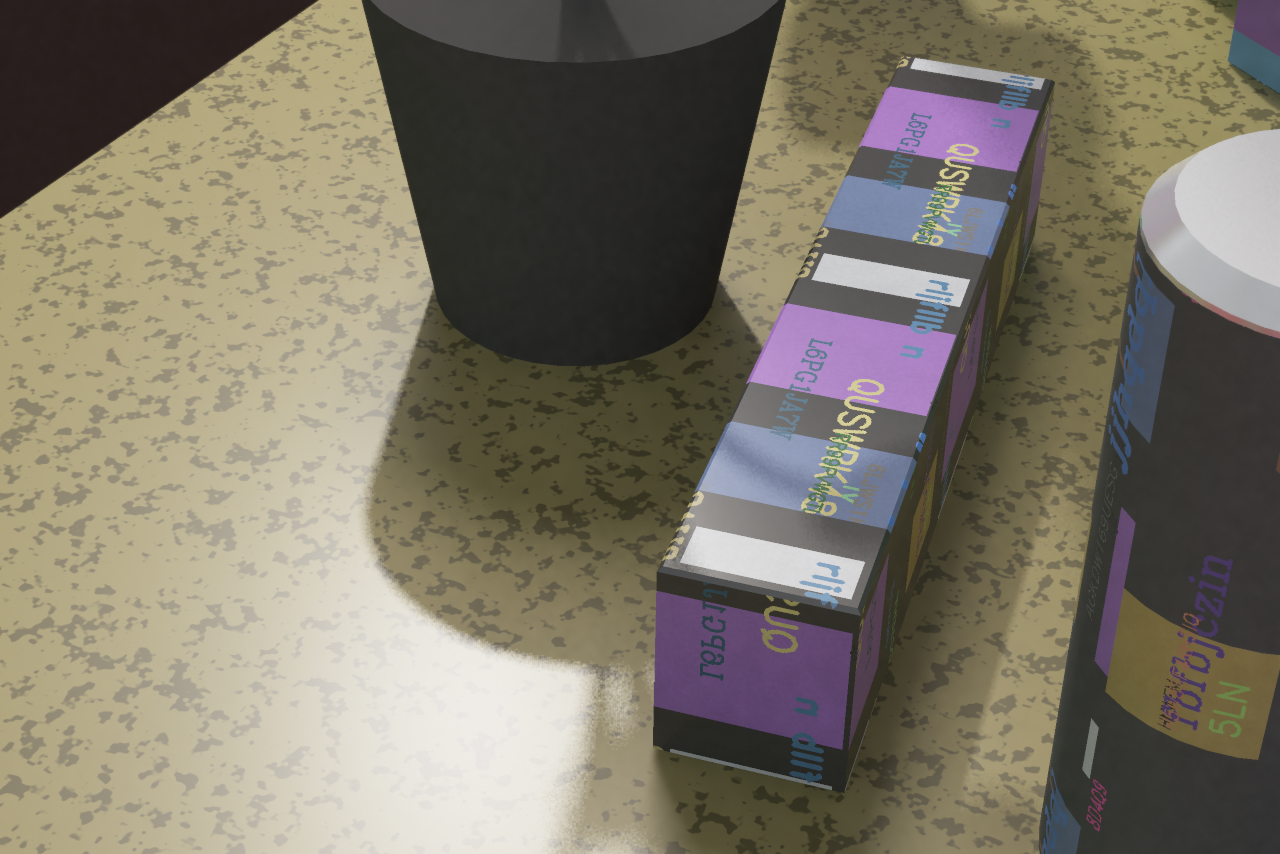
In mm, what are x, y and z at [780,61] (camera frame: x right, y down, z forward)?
(37, -97, 636)

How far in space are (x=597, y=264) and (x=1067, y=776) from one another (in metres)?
0.167

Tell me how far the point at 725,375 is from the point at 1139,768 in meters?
0.178

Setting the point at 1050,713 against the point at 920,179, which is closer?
the point at 1050,713

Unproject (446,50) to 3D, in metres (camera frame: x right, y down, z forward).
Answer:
(-0.038, -0.074, 0.471)

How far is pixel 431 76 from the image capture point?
1.573ft

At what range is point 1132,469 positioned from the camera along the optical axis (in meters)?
0.345

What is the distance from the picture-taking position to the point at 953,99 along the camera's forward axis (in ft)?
1.750

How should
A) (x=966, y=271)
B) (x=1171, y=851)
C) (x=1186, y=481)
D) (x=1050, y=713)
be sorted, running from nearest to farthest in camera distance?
(x=1186, y=481) → (x=1171, y=851) → (x=1050, y=713) → (x=966, y=271)

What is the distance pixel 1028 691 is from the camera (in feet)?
1.463

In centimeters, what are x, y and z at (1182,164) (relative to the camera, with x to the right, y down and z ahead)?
(7.7, -3.7, 34.0)

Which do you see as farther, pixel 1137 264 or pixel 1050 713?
pixel 1050 713

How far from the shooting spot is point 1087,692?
0.373m

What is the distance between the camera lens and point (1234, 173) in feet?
1.104

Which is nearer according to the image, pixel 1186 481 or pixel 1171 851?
pixel 1186 481

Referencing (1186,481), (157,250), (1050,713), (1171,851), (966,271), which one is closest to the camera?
(1186,481)

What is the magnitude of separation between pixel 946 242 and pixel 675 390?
70mm

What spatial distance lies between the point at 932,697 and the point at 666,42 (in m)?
0.138

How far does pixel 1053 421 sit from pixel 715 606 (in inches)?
5.25

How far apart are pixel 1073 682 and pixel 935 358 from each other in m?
0.094

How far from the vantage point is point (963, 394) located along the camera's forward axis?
0.484 metres

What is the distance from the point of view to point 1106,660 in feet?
1.197

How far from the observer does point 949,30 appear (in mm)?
651
